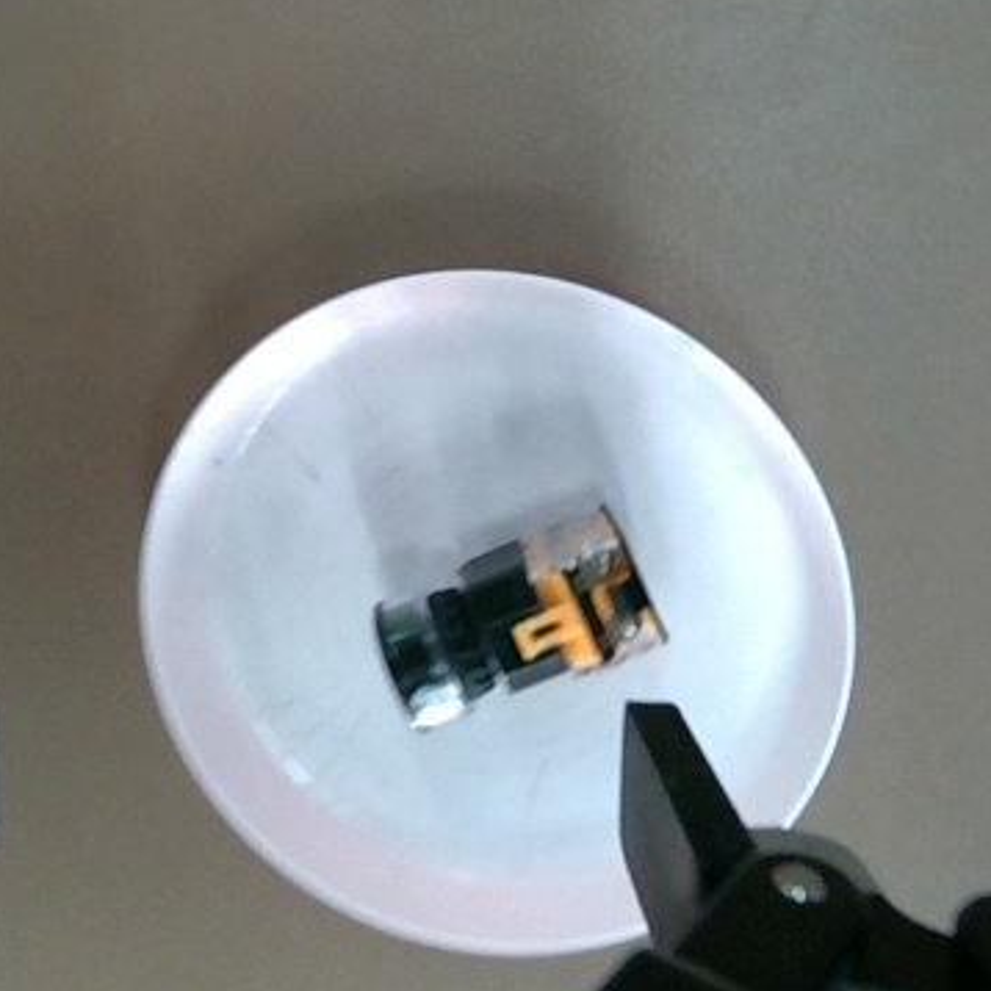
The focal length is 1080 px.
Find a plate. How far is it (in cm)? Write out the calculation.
Pixel: (433, 416)
Edges: (220, 809), (765, 405)
Size in the image = sqrt((765 - 220)**2 + (809 - 405)**2) = 678 px
Real size ~ 18.5 cm
Distance = focal length * real size / size in the image = 1080 * 18.5 / 678 = 29.5 cm
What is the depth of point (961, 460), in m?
0.268
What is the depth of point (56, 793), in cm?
33.4
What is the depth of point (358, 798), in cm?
30.7
